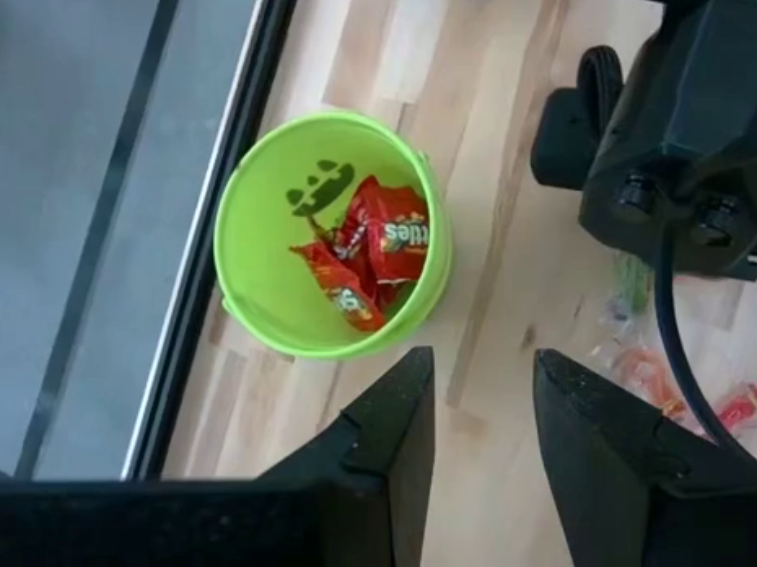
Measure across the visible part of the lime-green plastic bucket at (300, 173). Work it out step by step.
Actual span: about 14.9 cm
Opposite edges: (215, 235), (450, 235)
Span in the image = 450 - 215 = 235 px
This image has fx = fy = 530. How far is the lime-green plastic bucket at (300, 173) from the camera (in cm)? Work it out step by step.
Distance = focal length * actual span / span in the image = 530 * 14.9 / 235 = 33.6 cm
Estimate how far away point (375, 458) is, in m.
0.062
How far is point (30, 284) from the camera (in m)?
1.653
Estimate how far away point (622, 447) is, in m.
0.067
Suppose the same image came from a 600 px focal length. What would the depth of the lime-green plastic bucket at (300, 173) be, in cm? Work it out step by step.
Distance = focal length * actual span / span in the image = 600 * 14.9 / 235 = 38.0 cm
